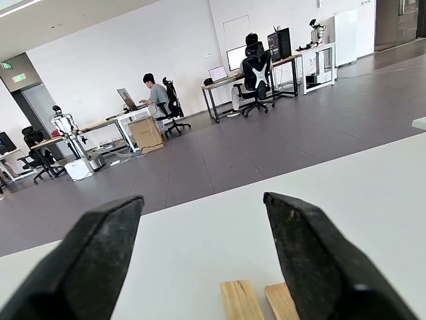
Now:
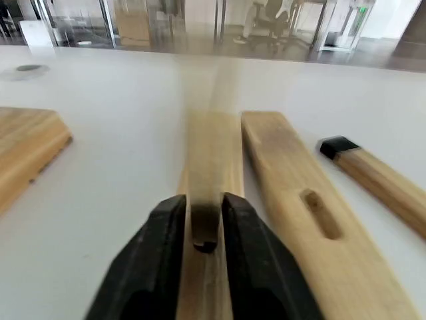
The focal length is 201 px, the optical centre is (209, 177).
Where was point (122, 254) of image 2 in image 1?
on the gripper
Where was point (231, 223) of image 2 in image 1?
on the gripper
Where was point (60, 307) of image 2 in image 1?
out of view
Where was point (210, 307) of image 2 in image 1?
out of view
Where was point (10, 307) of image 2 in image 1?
out of view
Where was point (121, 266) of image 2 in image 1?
on the gripper
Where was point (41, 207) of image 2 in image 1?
out of view
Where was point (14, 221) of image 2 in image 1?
out of view
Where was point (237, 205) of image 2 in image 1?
on the gripper
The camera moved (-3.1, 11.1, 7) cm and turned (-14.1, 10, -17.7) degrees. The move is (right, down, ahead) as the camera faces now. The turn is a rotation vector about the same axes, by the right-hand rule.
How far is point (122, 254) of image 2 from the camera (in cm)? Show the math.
Same point in image 1: it moves with the camera, so can't triangulate
Depth by eye ~ 6.5 cm
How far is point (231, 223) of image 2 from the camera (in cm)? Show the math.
Same point in image 1: it moves with the camera, so can't triangulate
Depth by eye ~ 7.3 cm
